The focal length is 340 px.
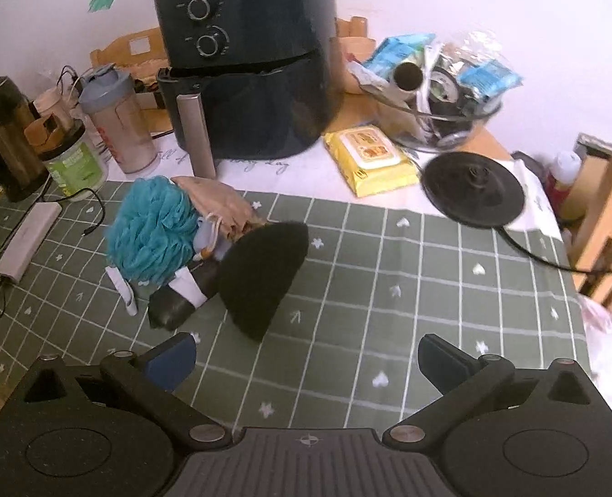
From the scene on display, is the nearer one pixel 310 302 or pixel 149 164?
pixel 310 302

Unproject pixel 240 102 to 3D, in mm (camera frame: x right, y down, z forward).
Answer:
(-86, -193, 416)

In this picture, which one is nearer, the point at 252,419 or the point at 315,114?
the point at 252,419

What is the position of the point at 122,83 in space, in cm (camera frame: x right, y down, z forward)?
(-26.5, -24.0, 40.0)

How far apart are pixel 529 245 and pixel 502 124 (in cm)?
44.8

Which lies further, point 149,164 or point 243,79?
point 149,164

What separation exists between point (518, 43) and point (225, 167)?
635mm

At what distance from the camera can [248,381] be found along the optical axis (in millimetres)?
305

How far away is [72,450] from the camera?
0.132ft

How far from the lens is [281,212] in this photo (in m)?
0.437

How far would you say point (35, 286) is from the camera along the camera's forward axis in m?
0.399

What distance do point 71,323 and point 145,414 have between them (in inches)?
15.88

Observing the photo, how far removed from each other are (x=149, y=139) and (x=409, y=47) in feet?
1.391

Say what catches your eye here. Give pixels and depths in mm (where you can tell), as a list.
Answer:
- teal bath pouf (154,230): 327 mm
- dark air fryer (250,61): 399 mm
- white band (189,288)
- glass bowl (443,102)
- beige drawstring pouch (218,205): 366 mm

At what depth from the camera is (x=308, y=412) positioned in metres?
0.282

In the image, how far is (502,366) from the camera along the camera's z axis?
85mm

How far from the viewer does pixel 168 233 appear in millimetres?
341

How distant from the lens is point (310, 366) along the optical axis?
309 mm
